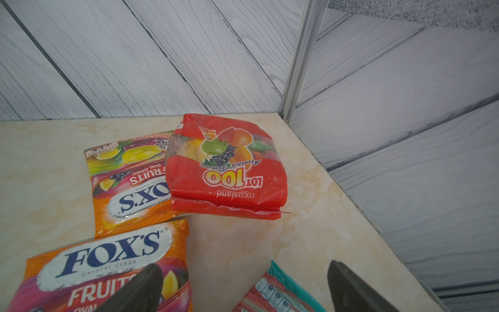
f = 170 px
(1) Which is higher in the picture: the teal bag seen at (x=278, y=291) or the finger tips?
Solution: the finger tips
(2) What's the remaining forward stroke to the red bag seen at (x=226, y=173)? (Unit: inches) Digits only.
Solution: 4.2
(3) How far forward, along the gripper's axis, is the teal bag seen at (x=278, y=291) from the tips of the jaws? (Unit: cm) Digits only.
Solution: 3.3
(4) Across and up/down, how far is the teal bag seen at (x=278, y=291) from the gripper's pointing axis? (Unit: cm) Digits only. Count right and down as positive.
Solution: (2.9, 7.9)
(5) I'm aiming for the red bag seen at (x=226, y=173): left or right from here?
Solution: left
